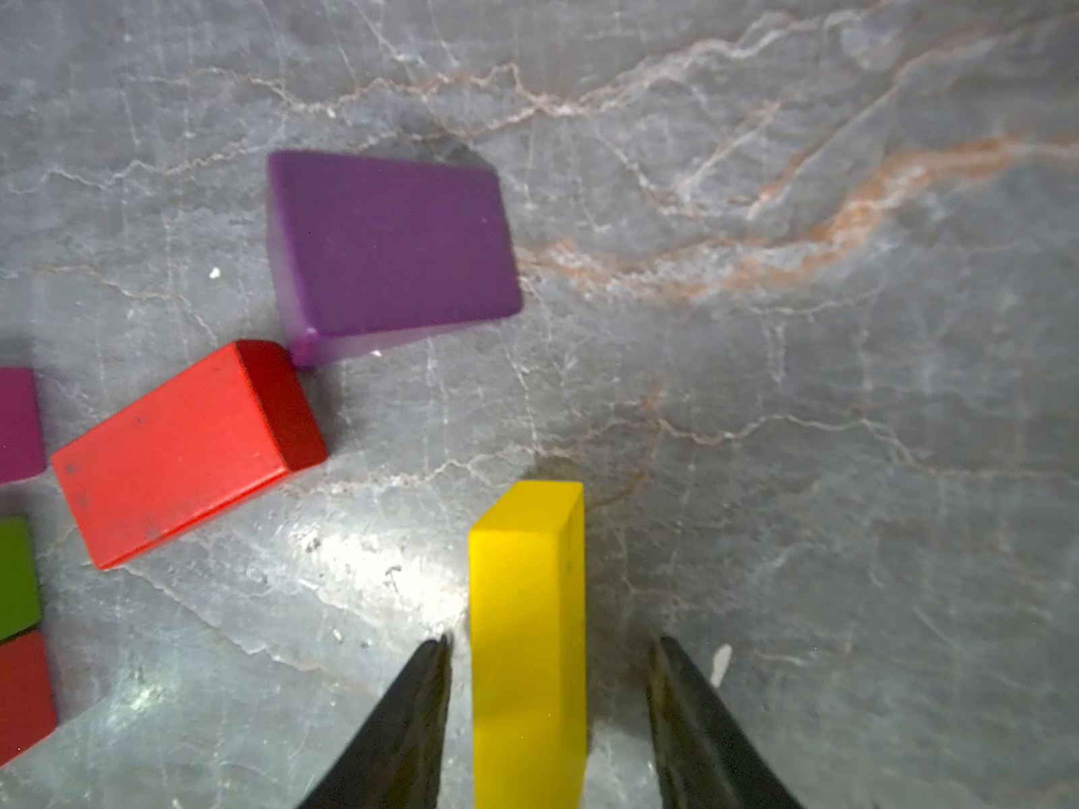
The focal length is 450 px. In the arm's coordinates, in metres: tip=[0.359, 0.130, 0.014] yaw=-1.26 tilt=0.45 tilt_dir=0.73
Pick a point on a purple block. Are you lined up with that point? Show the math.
Purple block: at (392, 262)
Where the gripper would land: (555, 644)
Error right in the image ~ -0.028 m
Error up in the image ~ 0.075 m
Image right, in the arm's axes = (cos(yaw), sin(yaw)) = (cos(-1.26), sin(-1.26)) = (0.306, -0.952)
Image up, in the arm's axes = (-sin(yaw), cos(yaw)) = (0.952, 0.306)
Move = error right * image right + error up * image up = -0.028 * (0.306, -0.952) + 0.075 * (0.952, 0.306) = (0.063, 0.050) m
Target = tip + move = (0.359, 0.130) + (0.063, 0.050) = (0.422, 0.180) m
Distance to move = sqrt(0.063**2 + 0.050**2) = 0.080 m
Lined up (within 0.02 m)? 0.080 >= 0.02, so no
